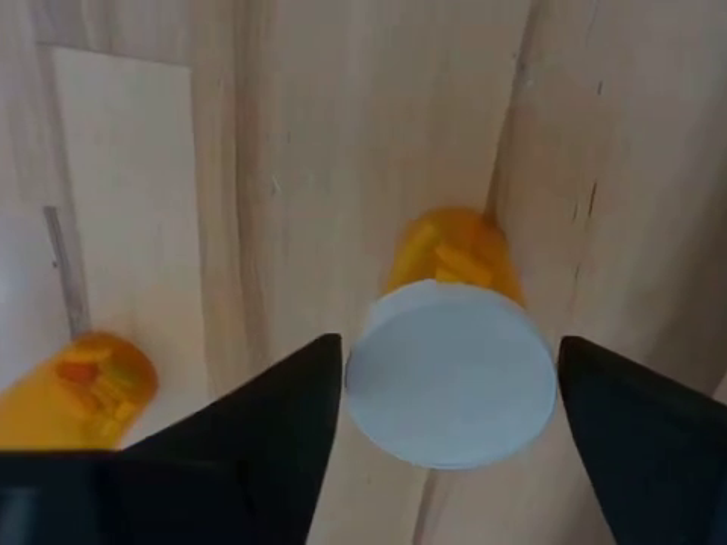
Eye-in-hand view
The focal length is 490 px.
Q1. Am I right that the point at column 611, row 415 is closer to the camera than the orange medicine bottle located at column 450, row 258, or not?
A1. Yes

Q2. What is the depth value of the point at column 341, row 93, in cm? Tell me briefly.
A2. 14.5cm from the camera.

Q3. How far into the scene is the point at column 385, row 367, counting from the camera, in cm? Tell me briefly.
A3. Depth: 9.8cm.

